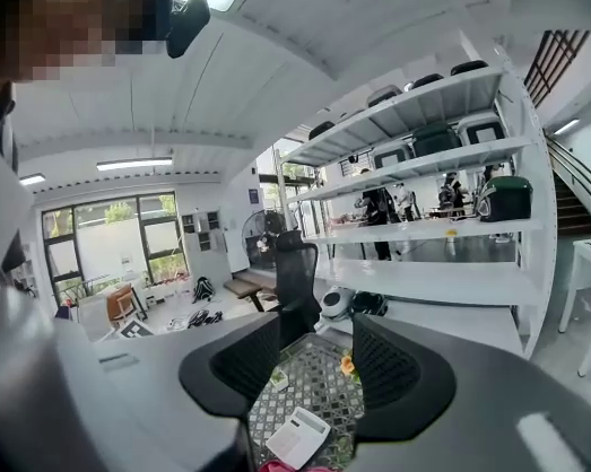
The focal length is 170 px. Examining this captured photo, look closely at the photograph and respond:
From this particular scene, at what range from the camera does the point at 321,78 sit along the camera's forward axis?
139.9 cm

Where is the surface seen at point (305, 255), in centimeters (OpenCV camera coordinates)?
(8.4, 16.7, 142.5)

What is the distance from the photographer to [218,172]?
4340 millimetres

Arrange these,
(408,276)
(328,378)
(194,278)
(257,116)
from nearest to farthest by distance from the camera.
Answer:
(328,378)
(408,276)
(257,116)
(194,278)

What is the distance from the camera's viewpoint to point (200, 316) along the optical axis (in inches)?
70.07

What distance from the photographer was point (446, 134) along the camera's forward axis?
71.5cm

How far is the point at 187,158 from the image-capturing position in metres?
3.131

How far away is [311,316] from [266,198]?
15.612ft

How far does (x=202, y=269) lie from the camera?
3.750 metres

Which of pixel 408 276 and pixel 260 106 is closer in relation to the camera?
pixel 408 276

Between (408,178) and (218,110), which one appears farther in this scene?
(218,110)

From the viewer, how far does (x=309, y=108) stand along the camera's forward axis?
6.414 feet

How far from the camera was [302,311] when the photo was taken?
1.105m

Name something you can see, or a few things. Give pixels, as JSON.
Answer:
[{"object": "calculator", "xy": [298, 437]}]

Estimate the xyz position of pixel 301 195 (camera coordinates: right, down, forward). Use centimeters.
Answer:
(4.9, -36.9, 154.0)

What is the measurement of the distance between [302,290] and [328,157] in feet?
4.621

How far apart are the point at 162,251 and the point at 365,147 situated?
188.41 inches

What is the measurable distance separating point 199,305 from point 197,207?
2.353 metres
